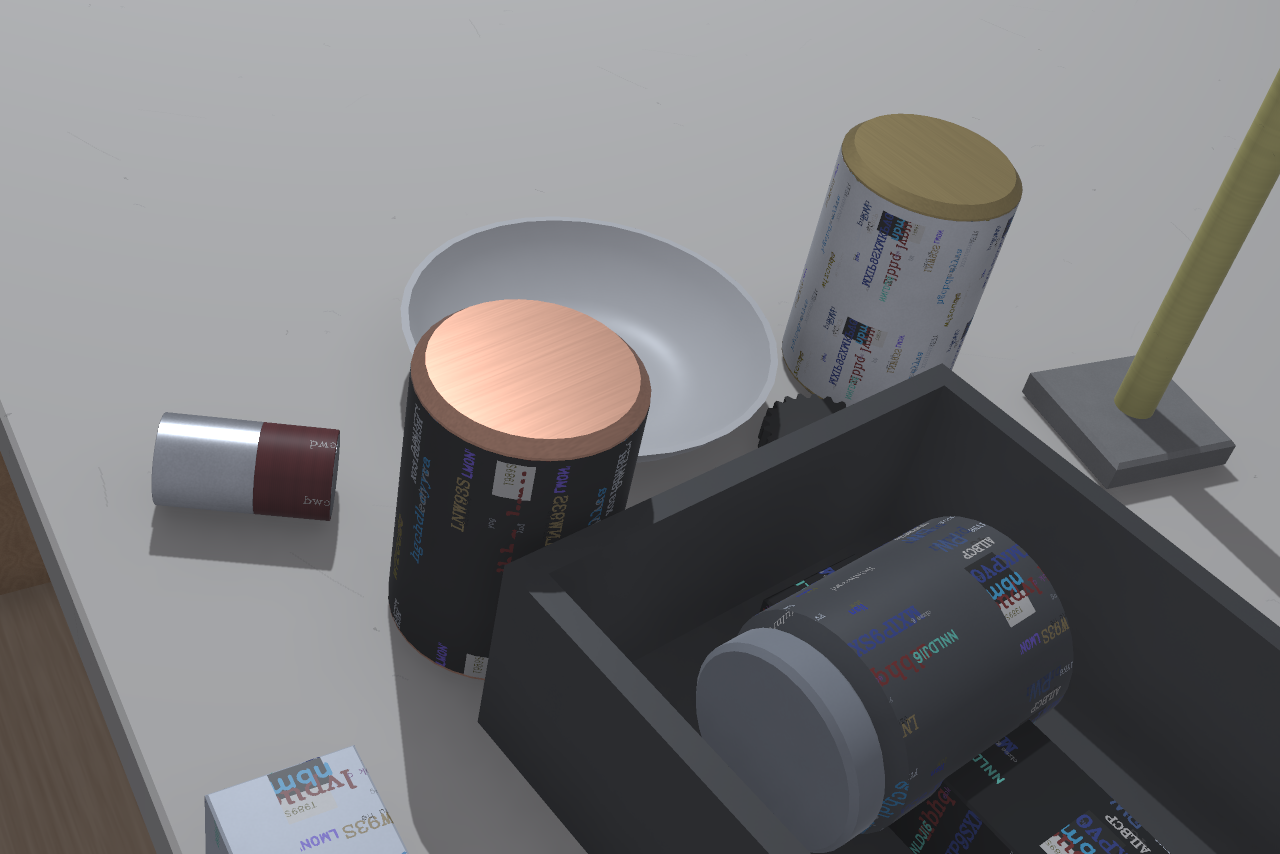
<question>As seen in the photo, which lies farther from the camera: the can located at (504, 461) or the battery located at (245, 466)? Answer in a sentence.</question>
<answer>Of the can located at (504, 461) and the battery located at (245, 466), the one sitting further away is the battery.</answer>
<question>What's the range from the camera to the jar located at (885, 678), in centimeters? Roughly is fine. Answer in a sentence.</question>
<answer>From where the picture was taken, the jar located at (885, 678) is about 44 cm away.</answer>
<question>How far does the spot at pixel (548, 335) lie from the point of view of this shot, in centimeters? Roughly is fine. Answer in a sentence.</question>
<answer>The depth at the spot at pixel (548, 335) is 48 cm.</answer>
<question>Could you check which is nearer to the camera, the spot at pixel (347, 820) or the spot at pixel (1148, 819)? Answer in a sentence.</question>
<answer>Of the spot at pixel (347, 820) and the spot at pixel (1148, 819), the lower depth value goes to the spot at pixel (347, 820).</answer>
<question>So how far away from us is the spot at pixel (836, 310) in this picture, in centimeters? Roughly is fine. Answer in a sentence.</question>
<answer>From where the picture was taken, the spot at pixel (836, 310) is about 62 cm away.</answer>
